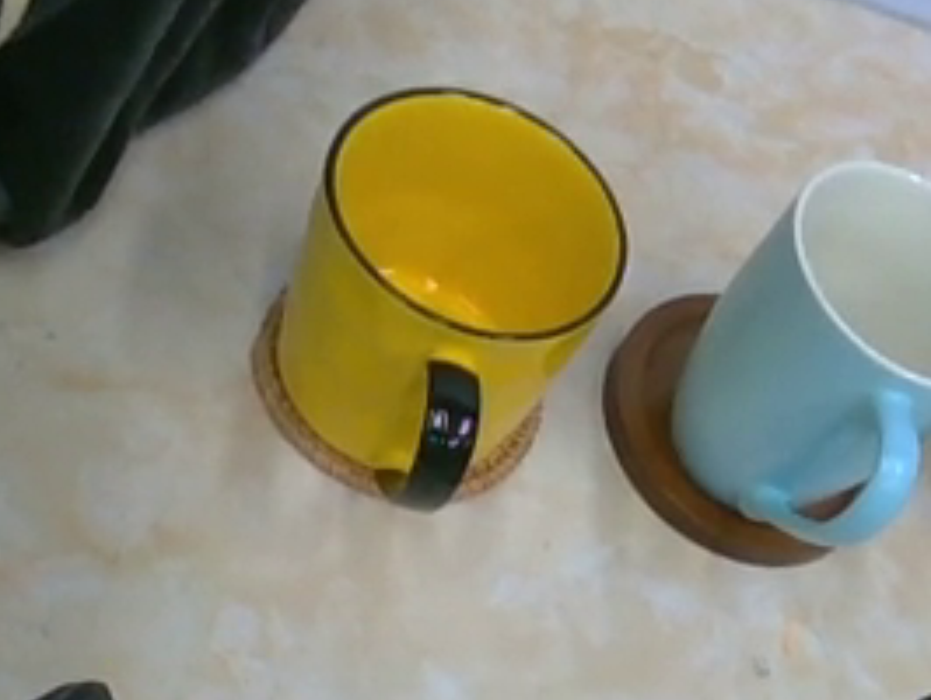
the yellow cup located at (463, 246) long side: 113 millimetres.
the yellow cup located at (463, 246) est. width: 78 millimetres.
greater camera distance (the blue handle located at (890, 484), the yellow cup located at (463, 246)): The yellow cup.
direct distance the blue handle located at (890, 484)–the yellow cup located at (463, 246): 157 millimetres.
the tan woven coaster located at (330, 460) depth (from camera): 426 millimetres.
